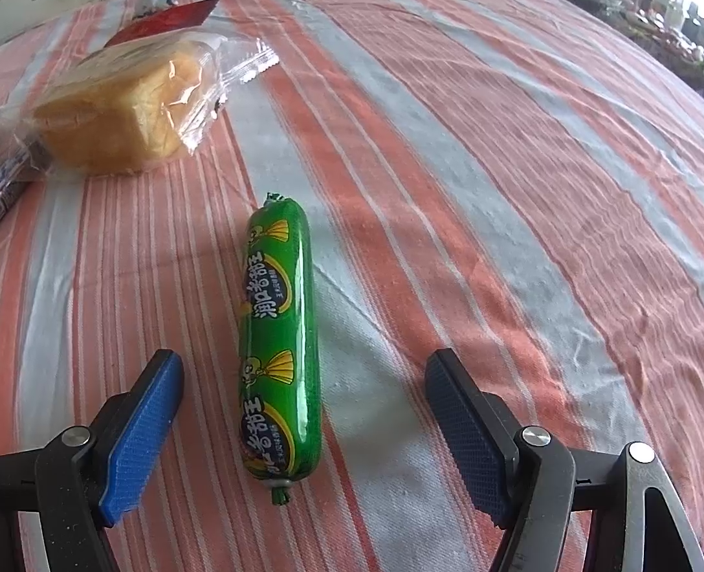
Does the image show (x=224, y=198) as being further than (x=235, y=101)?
No

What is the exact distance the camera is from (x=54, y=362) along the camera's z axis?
11.6 centimetres

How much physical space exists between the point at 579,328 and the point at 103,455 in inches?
6.18

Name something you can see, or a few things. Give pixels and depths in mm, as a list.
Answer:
- green sausage (280, 334): 107 mm

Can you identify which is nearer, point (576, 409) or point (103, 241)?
point (576, 409)

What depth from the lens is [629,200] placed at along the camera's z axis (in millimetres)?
180

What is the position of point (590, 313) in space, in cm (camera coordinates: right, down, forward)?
(9.7, 1.3, 14.1)

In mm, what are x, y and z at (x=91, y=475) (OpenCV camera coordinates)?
(-50, 40, 61)

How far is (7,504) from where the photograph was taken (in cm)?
5.0

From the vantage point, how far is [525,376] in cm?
12.5

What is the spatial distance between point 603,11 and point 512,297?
0.762m

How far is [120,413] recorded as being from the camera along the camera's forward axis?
79 millimetres

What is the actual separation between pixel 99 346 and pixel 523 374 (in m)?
0.148

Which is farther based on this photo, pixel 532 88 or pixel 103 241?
pixel 532 88

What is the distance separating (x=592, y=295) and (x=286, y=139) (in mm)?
160

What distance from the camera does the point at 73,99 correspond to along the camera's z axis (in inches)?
5.28

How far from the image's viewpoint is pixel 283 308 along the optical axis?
0.368 ft

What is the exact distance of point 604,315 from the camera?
0.141 metres
